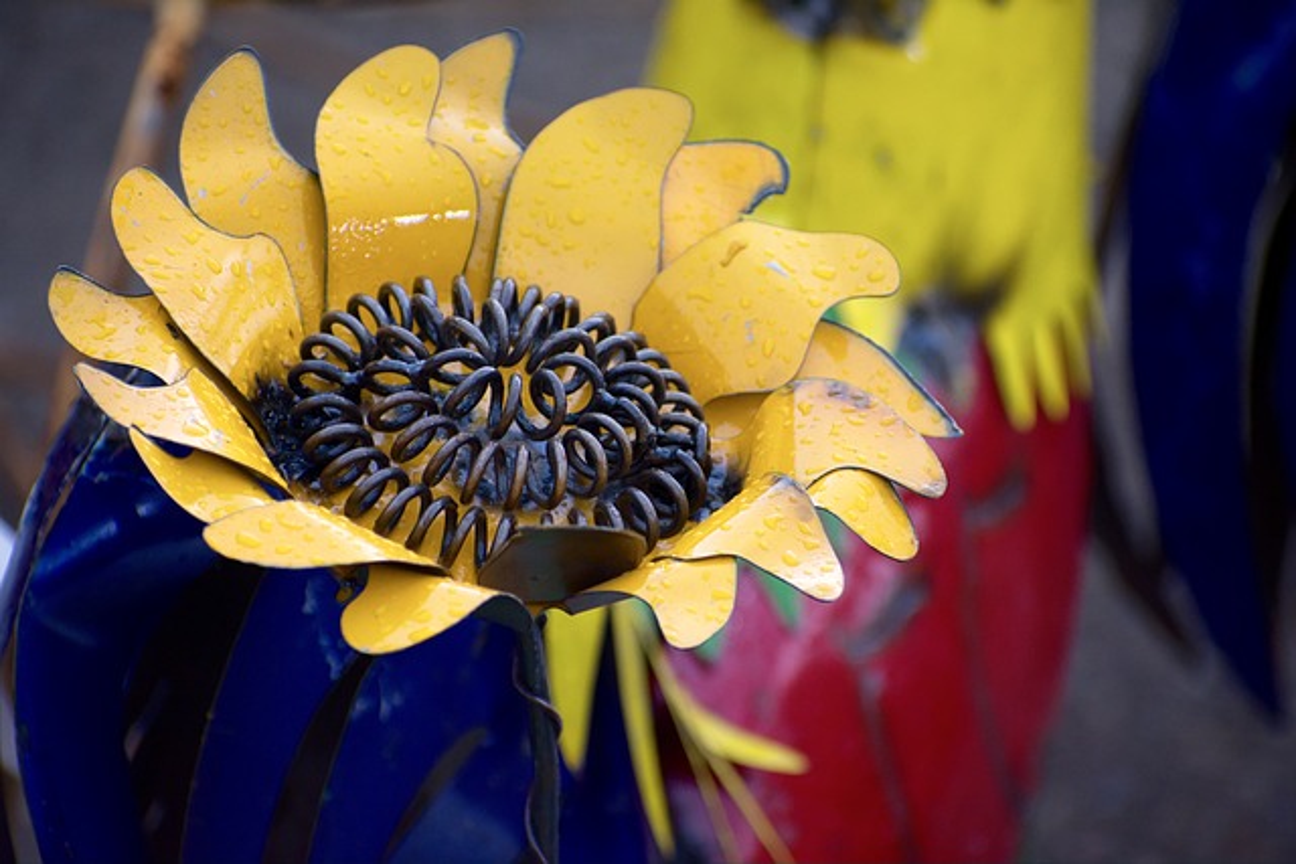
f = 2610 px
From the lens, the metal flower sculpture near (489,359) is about 0.785m away.
